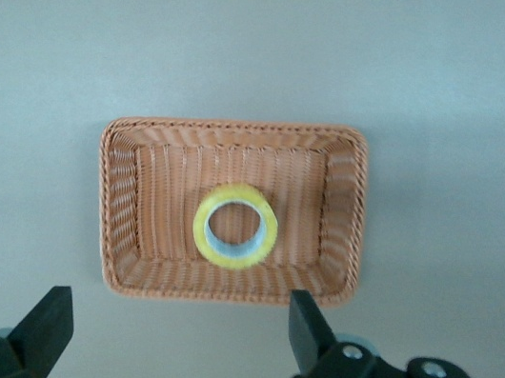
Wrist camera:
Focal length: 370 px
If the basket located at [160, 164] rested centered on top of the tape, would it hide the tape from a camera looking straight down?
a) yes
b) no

a

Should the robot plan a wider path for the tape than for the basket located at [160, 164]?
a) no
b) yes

a

